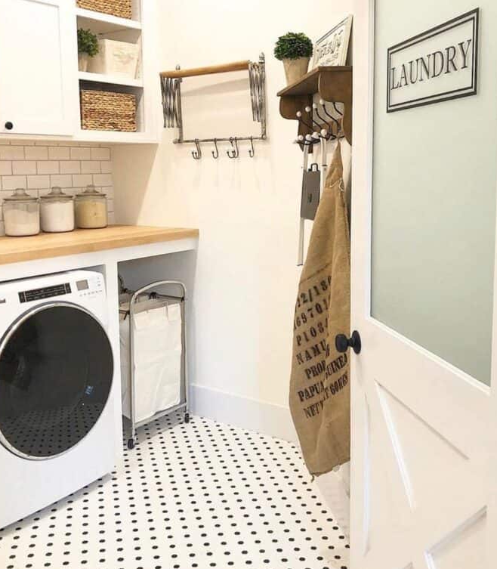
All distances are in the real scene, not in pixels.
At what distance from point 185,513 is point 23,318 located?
98 cm

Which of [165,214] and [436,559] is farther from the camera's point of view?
[165,214]

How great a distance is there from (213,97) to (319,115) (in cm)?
85

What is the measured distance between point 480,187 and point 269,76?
2.02 m

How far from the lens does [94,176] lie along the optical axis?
11.9 feet

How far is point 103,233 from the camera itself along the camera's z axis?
3.11m

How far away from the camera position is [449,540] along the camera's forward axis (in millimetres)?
1308

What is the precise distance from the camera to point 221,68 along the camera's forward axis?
304 cm

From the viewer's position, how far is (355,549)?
1880 millimetres

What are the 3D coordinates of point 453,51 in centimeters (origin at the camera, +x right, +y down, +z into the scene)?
(39, -44, 124)

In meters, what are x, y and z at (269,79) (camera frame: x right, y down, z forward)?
(0.10, -0.94, 3.00)

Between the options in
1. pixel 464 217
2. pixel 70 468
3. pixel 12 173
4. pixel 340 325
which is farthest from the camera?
pixel 12 173

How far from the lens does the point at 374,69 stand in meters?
1.61

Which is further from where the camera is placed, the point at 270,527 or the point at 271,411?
the point at 271,411

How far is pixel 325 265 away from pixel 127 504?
127 cm

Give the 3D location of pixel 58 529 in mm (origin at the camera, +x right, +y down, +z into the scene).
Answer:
(-718, 925, 2455)

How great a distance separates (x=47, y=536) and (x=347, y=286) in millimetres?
1445

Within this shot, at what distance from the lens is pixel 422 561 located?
4.67ft

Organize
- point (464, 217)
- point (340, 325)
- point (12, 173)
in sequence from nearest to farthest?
1. point (464, 217)
2. point (340, 325)
3. point (12, 173)

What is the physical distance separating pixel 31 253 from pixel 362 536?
5.16 ft

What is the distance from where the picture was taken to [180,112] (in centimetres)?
331

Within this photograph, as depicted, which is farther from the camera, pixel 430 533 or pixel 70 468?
pixel 70 468

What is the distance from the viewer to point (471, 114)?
118cm
